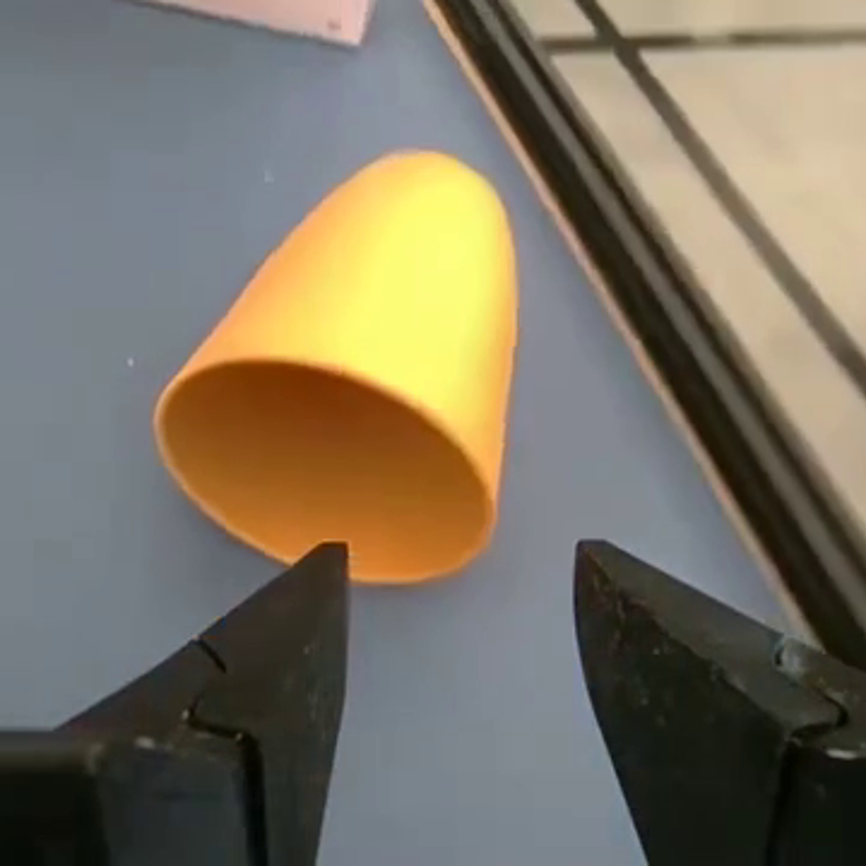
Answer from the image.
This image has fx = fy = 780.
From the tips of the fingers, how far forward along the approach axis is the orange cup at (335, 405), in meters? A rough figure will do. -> 0.11
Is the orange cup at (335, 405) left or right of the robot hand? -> left
